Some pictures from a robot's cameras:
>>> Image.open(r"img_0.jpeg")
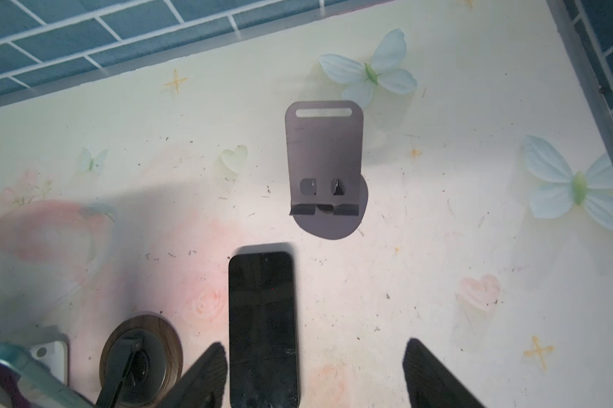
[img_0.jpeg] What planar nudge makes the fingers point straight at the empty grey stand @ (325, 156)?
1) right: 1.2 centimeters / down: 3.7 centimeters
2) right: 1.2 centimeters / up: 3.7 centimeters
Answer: 2
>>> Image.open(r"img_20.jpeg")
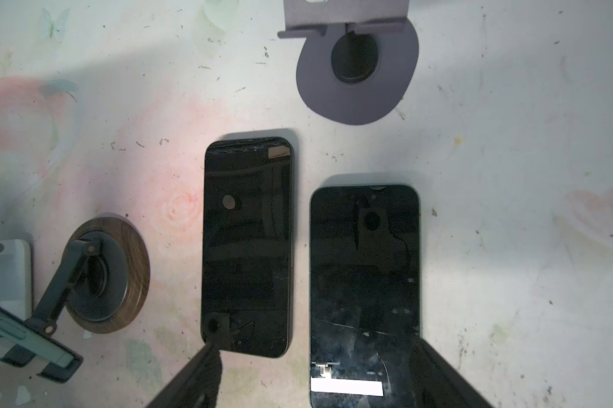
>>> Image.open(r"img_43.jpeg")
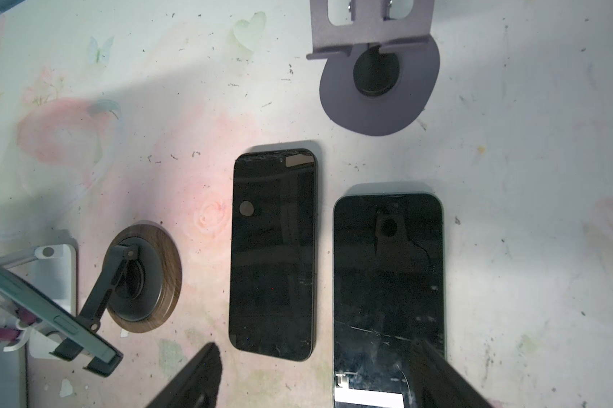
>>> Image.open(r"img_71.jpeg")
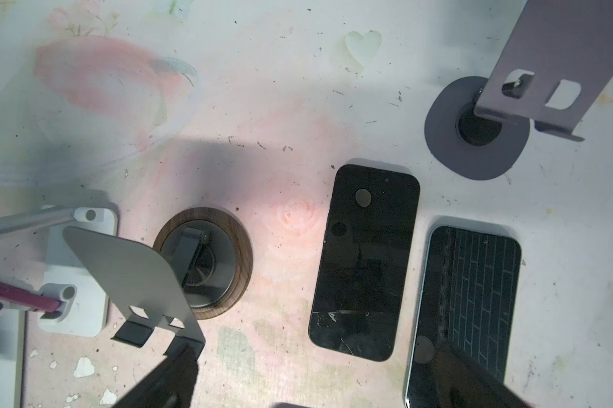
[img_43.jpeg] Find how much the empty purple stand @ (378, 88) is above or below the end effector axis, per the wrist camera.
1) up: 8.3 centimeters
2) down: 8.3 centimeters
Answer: 1
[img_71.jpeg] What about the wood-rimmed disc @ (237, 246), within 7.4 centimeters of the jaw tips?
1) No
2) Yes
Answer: 1
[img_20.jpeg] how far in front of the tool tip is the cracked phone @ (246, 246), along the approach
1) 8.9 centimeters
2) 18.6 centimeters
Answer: 1
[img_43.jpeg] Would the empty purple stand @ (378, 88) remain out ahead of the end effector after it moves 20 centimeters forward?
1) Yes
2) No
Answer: 2
